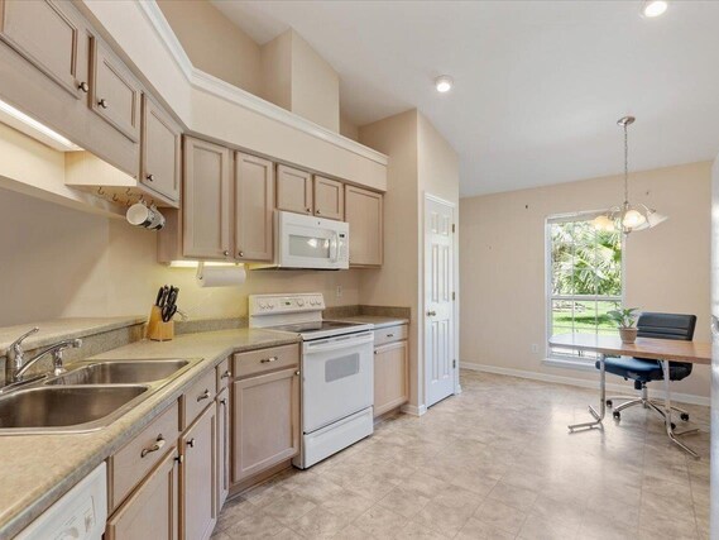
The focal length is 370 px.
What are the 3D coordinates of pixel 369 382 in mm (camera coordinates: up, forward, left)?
(-928, 3074, -82)

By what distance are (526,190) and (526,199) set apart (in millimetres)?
117

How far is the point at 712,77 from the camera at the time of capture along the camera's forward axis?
2835 mm

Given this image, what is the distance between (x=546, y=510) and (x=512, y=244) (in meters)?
3.53

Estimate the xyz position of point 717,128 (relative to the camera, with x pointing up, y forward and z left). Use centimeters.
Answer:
(126, 336, -318)

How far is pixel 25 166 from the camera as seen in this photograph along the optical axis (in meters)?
1.38

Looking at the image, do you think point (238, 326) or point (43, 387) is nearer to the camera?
point (43, 387)

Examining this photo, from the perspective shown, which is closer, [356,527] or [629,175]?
[356,527]

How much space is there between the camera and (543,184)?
479 centimetres

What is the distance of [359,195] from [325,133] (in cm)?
68

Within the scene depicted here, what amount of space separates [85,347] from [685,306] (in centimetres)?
517

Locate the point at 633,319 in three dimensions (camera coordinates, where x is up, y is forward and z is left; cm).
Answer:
(-46, 350, -254)

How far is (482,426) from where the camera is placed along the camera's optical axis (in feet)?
10.9

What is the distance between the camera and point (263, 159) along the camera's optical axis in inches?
109

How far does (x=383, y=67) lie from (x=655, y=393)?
4.40m

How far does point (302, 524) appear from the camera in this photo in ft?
6.50

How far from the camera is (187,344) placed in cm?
214

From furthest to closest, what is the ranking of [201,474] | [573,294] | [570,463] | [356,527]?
[573,294]
[570,463]
[356,527]
[201,474]

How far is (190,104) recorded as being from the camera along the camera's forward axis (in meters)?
2.30

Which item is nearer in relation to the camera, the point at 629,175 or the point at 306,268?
the point at 306,268

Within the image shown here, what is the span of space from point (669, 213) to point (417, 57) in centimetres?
319

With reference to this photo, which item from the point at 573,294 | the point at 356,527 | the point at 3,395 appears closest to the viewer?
the point at 3,395

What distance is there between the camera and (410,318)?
3674mm
